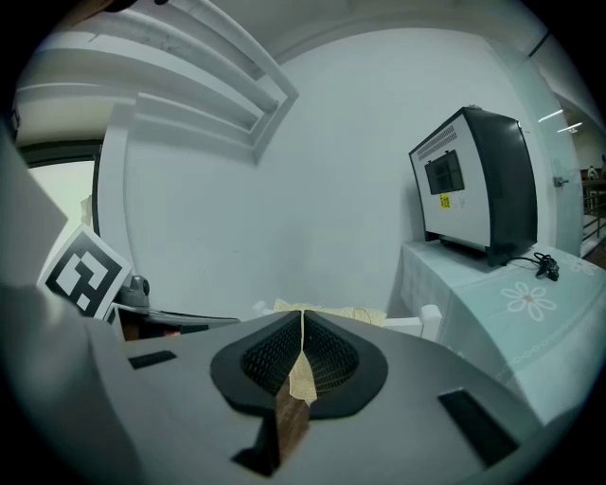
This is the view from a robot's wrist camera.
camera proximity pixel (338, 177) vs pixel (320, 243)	pixel (338, 177)
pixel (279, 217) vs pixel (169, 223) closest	pixel (169, 223)
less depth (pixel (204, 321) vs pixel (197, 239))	pixel (204, 321)
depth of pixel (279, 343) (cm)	8
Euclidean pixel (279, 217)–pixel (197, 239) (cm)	62
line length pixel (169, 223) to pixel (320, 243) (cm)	90
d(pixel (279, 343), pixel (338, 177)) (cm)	96
